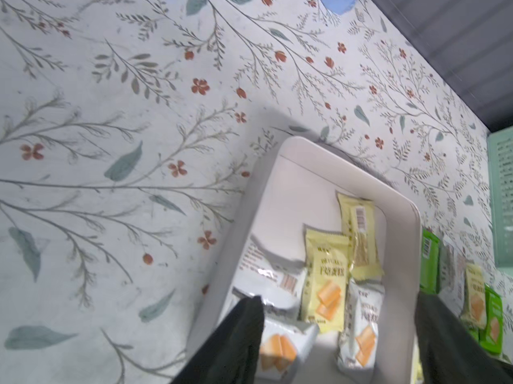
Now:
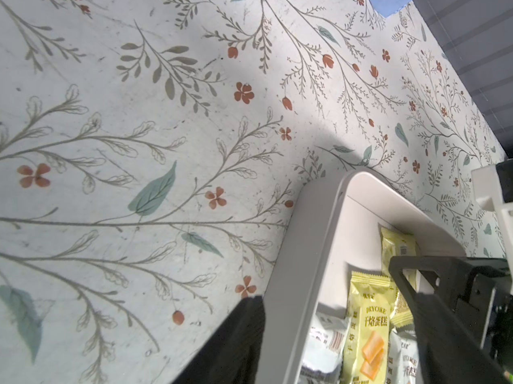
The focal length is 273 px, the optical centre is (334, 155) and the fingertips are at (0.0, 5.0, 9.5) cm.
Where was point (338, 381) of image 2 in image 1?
[296, 317]
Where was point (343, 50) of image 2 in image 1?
[296, 46]
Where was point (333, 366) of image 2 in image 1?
[288, 304]
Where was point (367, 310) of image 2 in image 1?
[322, 261]
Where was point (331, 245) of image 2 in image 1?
[262, 198]
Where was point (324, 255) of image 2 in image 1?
[256, 207]
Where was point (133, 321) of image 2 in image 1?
[110, 258]
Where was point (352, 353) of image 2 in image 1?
[308, 296]
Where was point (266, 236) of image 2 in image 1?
[224, 200]
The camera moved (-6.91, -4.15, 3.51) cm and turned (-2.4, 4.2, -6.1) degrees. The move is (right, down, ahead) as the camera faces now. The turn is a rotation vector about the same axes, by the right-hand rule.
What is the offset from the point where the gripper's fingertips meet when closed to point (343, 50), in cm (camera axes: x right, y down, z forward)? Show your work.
Same point in image 1: (296, 46)
Lens distortion: small
With the camera's turn undone = (296, 46) rotated by (2.4, -4.2, 6.1) degrees = (287, 27)
Parallax in x = 287 - 343 = -56 px
Pixels from centre = 287 - 334 = -47 px
Depth = (focal length × move right - pixels from centre × move ahead) / parallax = (273 × (-6.91) - (-47) × 3.51) / (-56) = (-1886.43 - (-164.97)) / (-56) = -1721.46 / (-56) = 30.7 cm
Right of the camera ≈ 1.0 cm
Down from the camera ≈ -11.1 cm
Offset = (right, down, depth) - fingertips = (1.0, -11.1, 30.7) - (0.0, 5.0, 9.5) = (1.0, -16.1, 21.2) cm
If I closed now, would that point be between the fingertips? no
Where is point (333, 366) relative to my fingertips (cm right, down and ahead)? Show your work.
Same point in image 1: (288, 304)
Lens distortion: small
With the camera's turn undone = (288, 304) rotated by (2.4, -4.2, 6.1) degrees = (253, 285)
Parallax in y = 285 - 366 = -81 px
Pixels from centre = 285 - 155 = 130 px
Depth = (focal length × move down - pixels from centre × move ahead) / parallax = (273 × (-4.15) - 130 × 3.51) / (-81) = (-1132.95 - 456.3) / (-81) = -1589.25 / (-81) = 19.6 cm
Right of the camera ≈ -0.1 cm
Down from the camera ≈ 14.3 cm
Offset = (right, down, depth) - fingertips = (-0.1, 14.3, 19.6) - (0.0, 5.0, 9.5) = (-0.1, 9.3, 10.1) cm
If I closed now, would that point be between the fingertips? no
